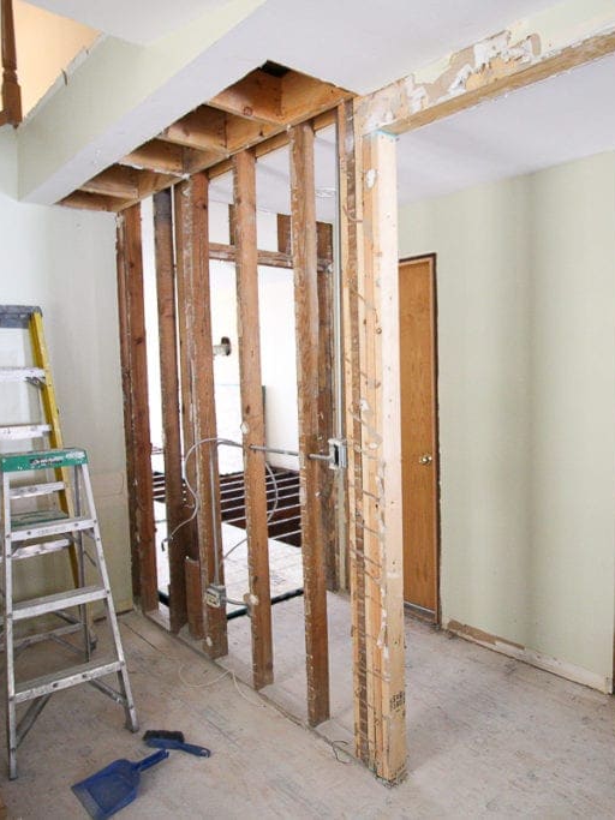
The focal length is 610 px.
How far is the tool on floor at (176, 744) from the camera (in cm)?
227.9
